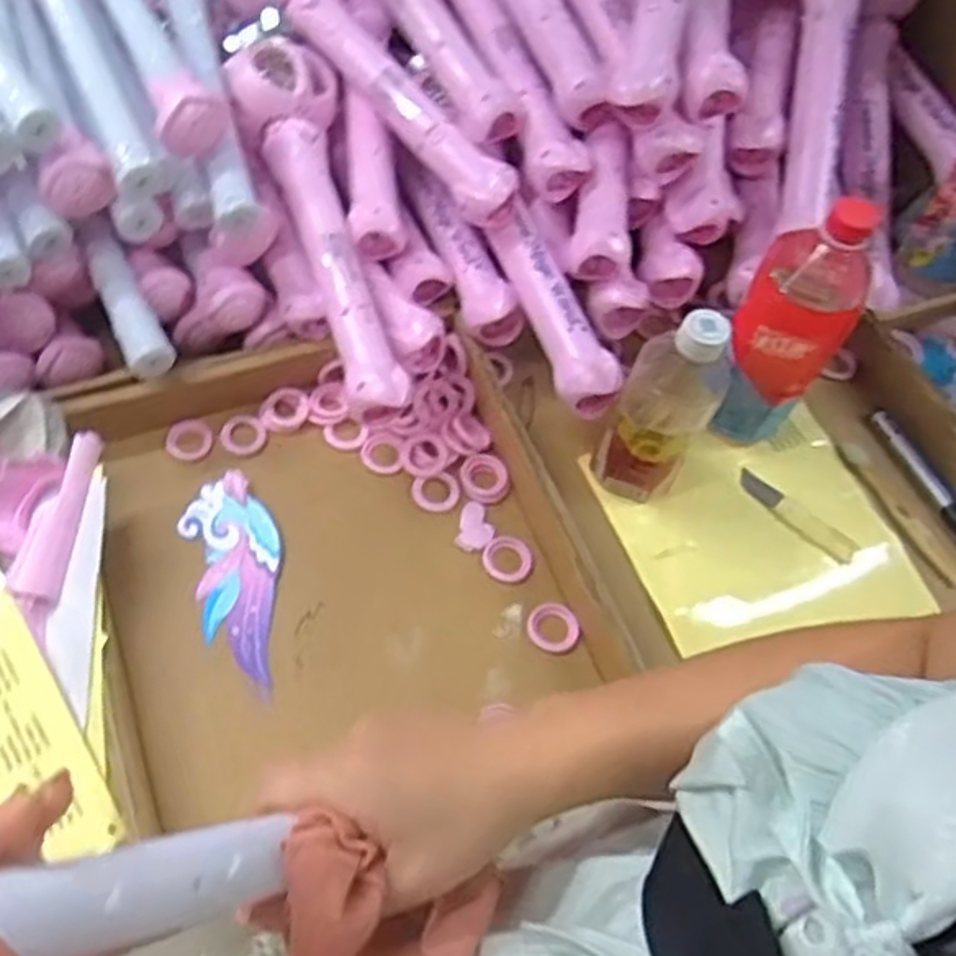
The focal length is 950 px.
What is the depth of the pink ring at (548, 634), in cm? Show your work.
Edges: (524, 628), (581, 628)
Real size ≈ 4.3 cm
Size in the image = 581 - 524 = 57 px
Distance = focal length · real size / size in the image = 950 · 4.3 / 57 = 71.7 cm
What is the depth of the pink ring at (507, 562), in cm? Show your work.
Edges: (480, 559), (534, 559)
Real size ≈ 4.2 cm
Size in the image = 534 - 480 = 54 px
Distance = focal length · real size / size in the image = 950 · 4.2 / 54 = 73.9 cm
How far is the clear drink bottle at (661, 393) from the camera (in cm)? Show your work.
Edges: (713, 309), (620, 496)
Real size ≈ 15.4 cm
Size in the image = √((713 - 620)² + (496 - 309)²) = 209 px
Distance = focal length · real size / size in the image = 950 · 15.4 / 209 = 70.0 cm
